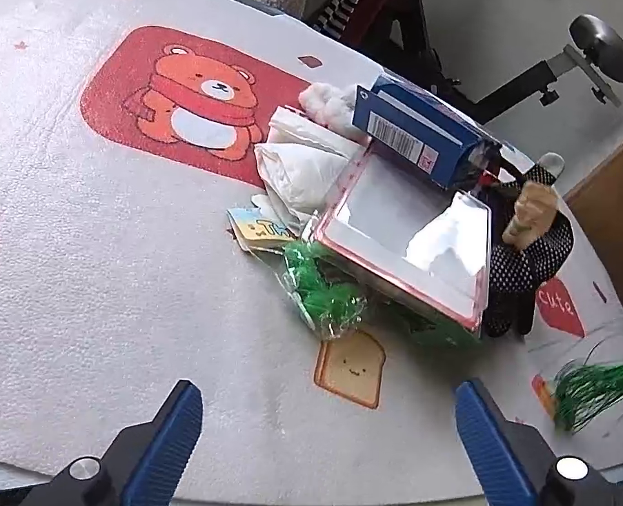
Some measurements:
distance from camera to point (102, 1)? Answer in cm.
Approximately 30.6 cm.

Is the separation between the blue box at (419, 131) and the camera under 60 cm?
Yes

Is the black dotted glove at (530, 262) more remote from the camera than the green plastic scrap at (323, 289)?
Yes

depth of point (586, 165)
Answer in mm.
I'd say 1083 mm.

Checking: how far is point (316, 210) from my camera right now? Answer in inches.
9.1 in, roughly.

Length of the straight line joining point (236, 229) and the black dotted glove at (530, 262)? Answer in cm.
Roughly 18.9 cm in a straight line.

